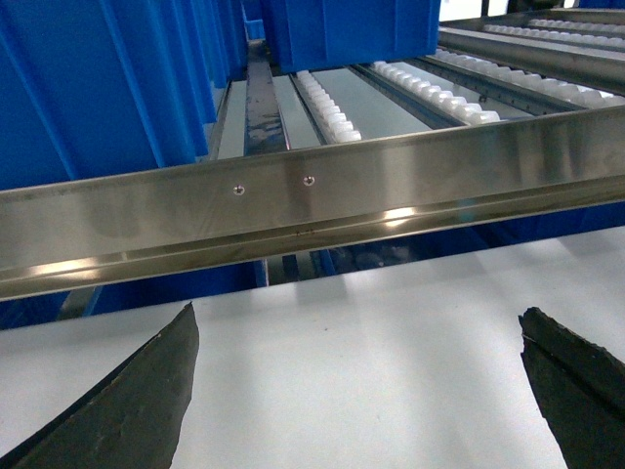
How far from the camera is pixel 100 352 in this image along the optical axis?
1.261ft

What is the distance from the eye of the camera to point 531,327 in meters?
0.096

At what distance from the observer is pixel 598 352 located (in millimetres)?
81

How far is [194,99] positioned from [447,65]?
0.599 meters

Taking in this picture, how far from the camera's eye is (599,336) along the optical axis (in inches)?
14.27

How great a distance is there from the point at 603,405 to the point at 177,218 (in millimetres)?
296

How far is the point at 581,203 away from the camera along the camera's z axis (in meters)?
0.382

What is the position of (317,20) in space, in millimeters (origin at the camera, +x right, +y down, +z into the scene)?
(-5, -400, 706)

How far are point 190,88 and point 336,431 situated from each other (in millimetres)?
289

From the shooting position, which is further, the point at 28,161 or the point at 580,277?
the point at 580,277

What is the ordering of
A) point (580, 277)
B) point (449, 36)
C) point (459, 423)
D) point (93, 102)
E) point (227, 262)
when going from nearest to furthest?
point (93, 102)
point (459, 423)
point (227, 262)
point (580, 277)
point (449, 36)

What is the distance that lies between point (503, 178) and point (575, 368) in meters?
0.297

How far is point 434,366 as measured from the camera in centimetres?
34.8

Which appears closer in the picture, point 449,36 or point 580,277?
point 580,277

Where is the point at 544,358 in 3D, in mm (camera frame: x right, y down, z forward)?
(51, 27, 89)

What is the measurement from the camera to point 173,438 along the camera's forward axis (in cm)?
8.8

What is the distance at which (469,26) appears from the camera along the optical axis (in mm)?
1212
